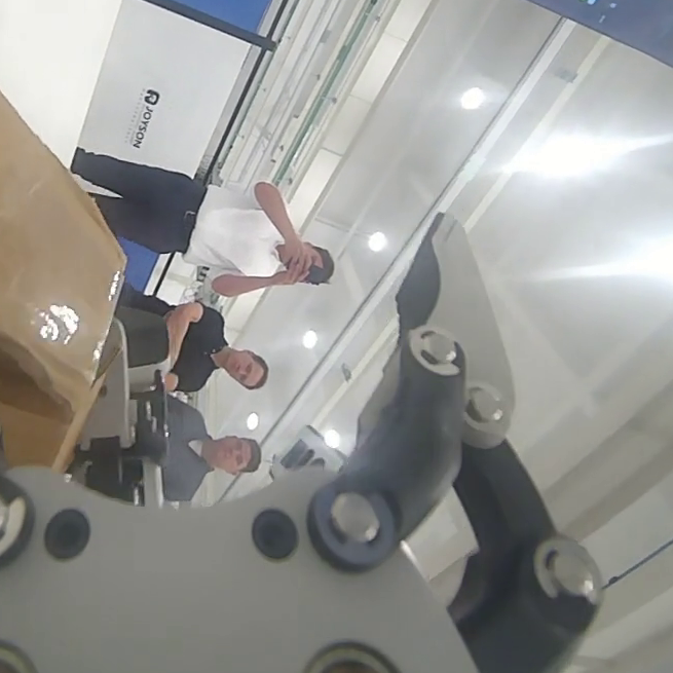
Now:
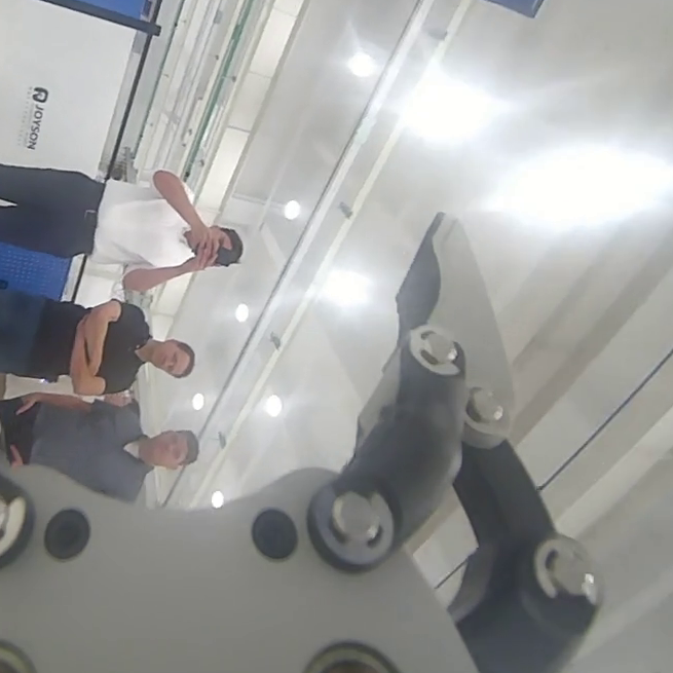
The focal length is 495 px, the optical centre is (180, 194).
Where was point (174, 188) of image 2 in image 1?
[273, 200]
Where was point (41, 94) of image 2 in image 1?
[153, 96]
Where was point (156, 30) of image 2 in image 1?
[271, 45]
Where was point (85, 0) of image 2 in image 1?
[205, 11]
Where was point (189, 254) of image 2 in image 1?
[279, 267]
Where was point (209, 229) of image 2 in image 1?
[302, 245]
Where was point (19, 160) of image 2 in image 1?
[128, 156]
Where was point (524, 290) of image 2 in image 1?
[630, 362]
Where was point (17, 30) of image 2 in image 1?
[138, 34]
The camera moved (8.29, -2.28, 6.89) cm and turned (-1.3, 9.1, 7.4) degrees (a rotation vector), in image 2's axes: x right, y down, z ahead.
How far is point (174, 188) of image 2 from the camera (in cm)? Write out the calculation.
Same point in image 1: (273, 200)
Lens distortion: small
Without the rotation = (273, 200) rotated by (1.3, -9.1, -7.4) degrees = (193, 182)
Parallax in x = 193 - 174 = 19 px
Pixels from centre = 193 - 180 = 13 px
Depth = (focal length * move right - pixels from centre * move ahead) / parallax = (495 * 8.29 - 13 * 6.89) / 19 = (4103.55 - 89.57) / 19 = 4013.98 / 19 = 211.3 cm
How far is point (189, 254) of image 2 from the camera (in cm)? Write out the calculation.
Same point in image 1: (279, 267)
Lens distortion: small
Without the rotation = (279, 267) rotated by (1.3, -9.1, -7.4) degrees = (207, 246)
Parallax in x = 207 - 189 = 18 px
Pixels from centre = 207 - 180 = 27 px
Depth = (focal length * move right - pixels from centre * move ahead) / parallax = (495 * 8.29 - 27 * 6.89) / 18 = (4103.55 - 186.03) / 18 = 3917.52 / 18 = 217.6 cm
